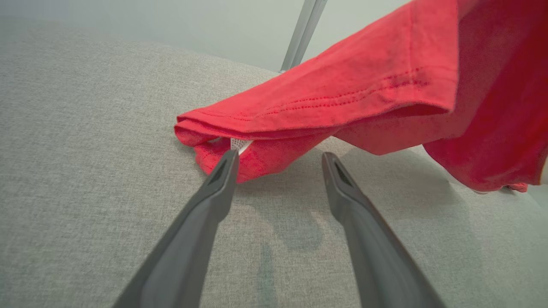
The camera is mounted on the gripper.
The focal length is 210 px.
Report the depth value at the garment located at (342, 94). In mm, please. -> 113
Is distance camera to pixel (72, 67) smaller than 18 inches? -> Yes
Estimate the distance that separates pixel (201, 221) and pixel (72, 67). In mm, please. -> 268
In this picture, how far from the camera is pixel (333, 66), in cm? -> 12.1
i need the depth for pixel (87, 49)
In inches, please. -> 9.6
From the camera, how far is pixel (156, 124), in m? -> 0.196
